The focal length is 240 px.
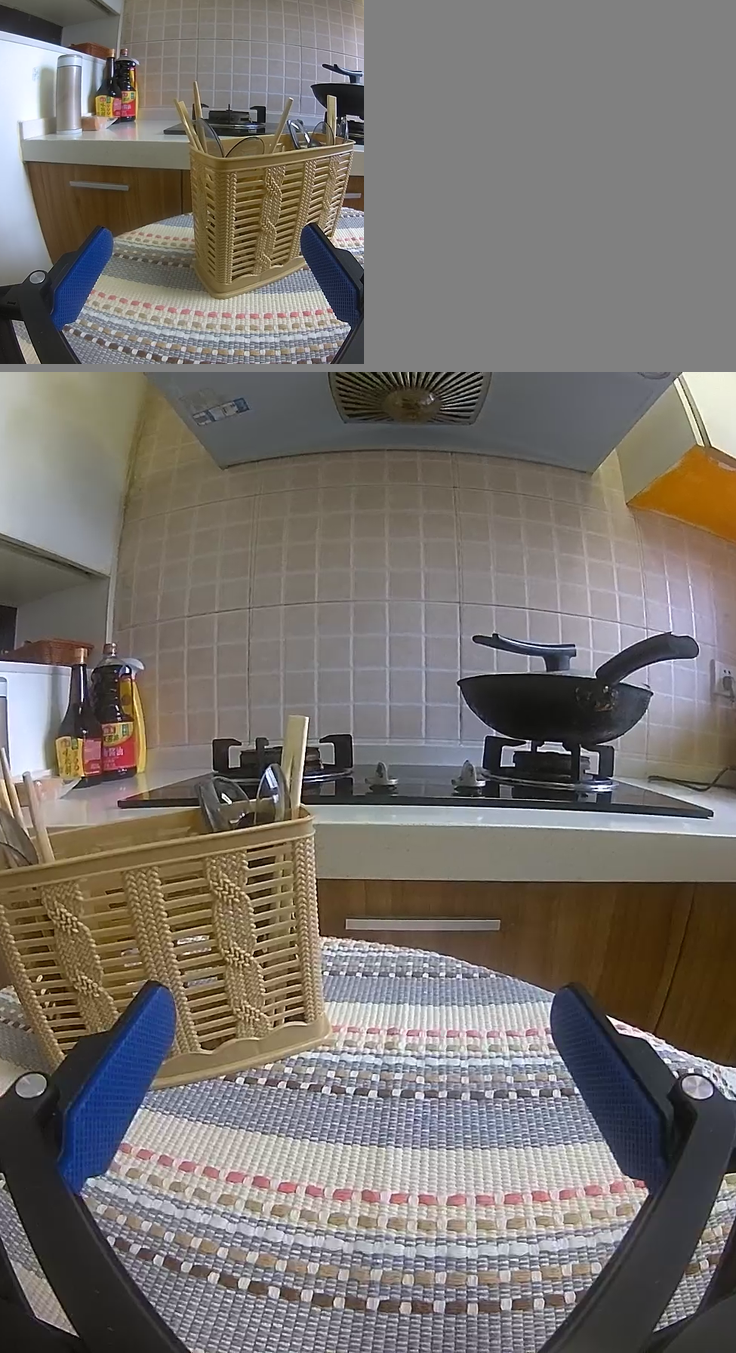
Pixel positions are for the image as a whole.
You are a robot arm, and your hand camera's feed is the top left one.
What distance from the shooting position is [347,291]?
59 mm

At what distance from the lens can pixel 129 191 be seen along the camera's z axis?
0.45m

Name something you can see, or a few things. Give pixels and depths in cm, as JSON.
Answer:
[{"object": "striped mat", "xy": [176, 329], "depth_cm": 17.9}]

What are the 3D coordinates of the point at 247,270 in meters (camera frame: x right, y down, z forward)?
(0.061, 0.086, 0.208)

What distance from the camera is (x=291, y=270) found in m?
0.23

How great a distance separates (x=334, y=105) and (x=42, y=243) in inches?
27.88

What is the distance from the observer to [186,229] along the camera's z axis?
34.0cm

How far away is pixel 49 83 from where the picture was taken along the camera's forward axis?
1.742ft

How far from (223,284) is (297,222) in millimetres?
92

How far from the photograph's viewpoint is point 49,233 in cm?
54.8

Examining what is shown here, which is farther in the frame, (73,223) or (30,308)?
(73,223)

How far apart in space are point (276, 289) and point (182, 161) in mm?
262

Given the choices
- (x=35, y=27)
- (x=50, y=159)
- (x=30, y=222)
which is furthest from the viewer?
(x=35, y=27)

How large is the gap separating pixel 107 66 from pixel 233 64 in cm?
50.4

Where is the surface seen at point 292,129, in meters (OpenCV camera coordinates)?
(0.132, -0.062, 0.253)

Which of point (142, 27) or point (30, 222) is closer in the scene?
point (30, 222)

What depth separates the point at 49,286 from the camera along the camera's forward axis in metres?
0.07

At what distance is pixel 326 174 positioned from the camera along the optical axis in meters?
0.20
